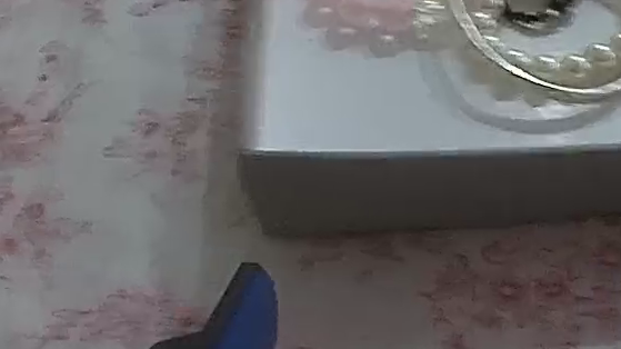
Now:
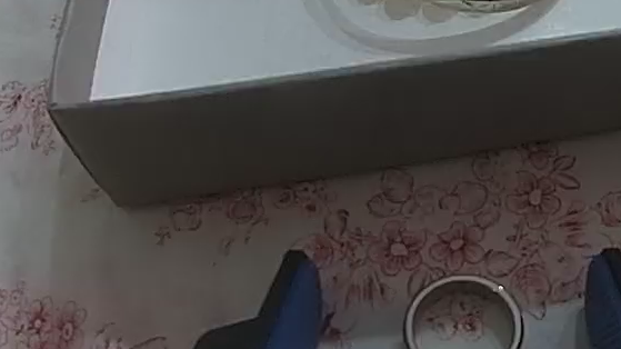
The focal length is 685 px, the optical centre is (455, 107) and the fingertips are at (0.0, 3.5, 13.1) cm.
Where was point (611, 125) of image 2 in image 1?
out of view
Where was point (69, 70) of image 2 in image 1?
[251, 122]
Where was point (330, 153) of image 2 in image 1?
[457, 211]
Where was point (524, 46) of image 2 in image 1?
[616, 144]
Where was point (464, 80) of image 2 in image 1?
[567, 164]
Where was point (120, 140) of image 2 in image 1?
[293, 185]
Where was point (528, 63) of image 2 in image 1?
[616, 156]
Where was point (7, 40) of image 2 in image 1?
[138, 69]
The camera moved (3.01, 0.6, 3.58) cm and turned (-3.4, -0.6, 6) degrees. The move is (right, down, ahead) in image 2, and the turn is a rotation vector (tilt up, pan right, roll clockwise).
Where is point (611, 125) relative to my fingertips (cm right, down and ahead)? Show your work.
In image 1: out of view, so can't triangulate
Depth by eye ≈ 14.6 cm
Right of the camera = (x − centre x) × depth ÷ focal length = (611 − 455) × 14.6 ÷ 685 = 3.3 cm
Down from the camera = (y − centre y) × depth ÷ focal length = (125 − 107) × 14.6 ÷ 685 = 0.4 cm
Offset = (right, down, depth) − fingertips = (3.3, 0.4, 14.6) − (0.0, 3.5, 13.1) = (3.3, -3.1, 1.5) cm
Between the fingers? no
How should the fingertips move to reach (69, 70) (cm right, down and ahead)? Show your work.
In image 1: (251, 122)
Lens distortion: too large to triangulate
Depth by eye ≈ 12.0 cm
Right of the camera ≈ -7.7 cm
Down from the camera ≈ -0.7 cm
Offset = (right, down, depth) − fingertips = (-7.7, -0.7, 12.0) − (0.0, 3.5, 13.1) = (-7.7, -4.2, -1.1) cm
Between the fingers? no
